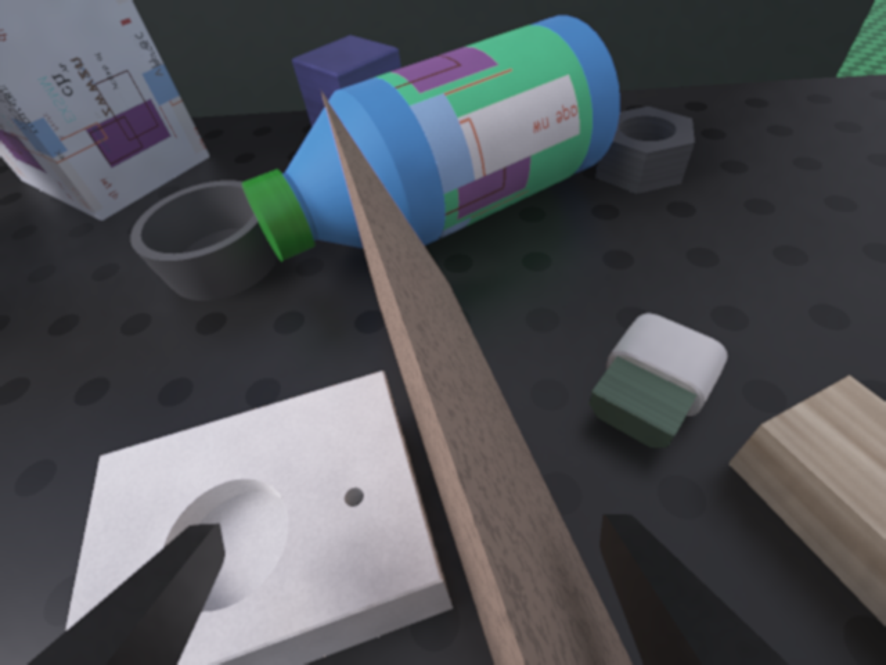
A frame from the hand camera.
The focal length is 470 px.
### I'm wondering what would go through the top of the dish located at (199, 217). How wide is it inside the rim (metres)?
0.047

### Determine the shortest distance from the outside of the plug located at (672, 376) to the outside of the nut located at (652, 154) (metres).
0.090

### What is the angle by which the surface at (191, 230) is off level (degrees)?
82

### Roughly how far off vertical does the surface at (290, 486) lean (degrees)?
90

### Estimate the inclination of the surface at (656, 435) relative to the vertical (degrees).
1

